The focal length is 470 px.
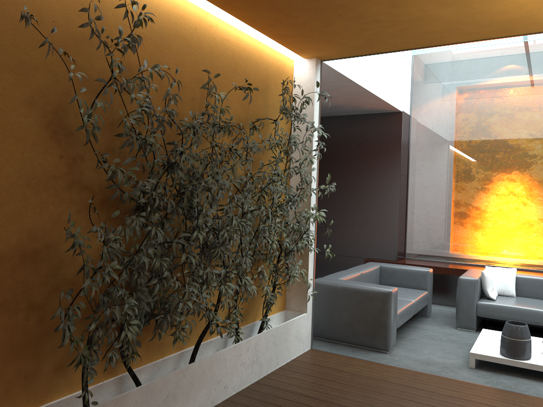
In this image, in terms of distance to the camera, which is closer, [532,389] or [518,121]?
[532,389]

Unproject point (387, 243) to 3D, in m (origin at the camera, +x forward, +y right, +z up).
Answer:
(7.60, 1.87, -0.65)

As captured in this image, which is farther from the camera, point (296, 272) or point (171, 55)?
point (296, 272)

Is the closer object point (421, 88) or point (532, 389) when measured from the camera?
point (532, 389)

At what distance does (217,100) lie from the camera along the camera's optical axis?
12.0ft

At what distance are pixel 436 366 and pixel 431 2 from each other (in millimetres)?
3241

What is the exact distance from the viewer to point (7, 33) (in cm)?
233

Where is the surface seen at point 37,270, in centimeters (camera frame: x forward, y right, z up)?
(251, -125, -36)

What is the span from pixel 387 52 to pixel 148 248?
10.2 ft

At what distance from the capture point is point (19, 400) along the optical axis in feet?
8.05

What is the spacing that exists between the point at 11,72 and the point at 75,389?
1.79 m

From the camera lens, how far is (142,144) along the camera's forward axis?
2.71 meters

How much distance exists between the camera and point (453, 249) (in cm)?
755

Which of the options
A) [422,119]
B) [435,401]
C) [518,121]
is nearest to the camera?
[435,401]

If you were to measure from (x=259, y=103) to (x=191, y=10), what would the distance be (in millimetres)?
1097

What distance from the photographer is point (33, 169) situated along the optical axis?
8.11 ft

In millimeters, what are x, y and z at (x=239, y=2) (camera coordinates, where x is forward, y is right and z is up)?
(3456, -236, 1479)

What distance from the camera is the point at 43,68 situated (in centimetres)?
250

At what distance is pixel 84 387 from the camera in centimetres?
255

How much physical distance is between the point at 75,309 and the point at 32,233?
55 centimetres

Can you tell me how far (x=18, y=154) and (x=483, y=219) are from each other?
6743 mm

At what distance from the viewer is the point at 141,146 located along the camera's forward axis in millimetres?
2714

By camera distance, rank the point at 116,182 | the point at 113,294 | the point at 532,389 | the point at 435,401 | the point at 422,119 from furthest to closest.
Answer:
the point at 422,119 > the point at 532,389 > the point at 435,401 > the point at 116,182 > the point at 113,294
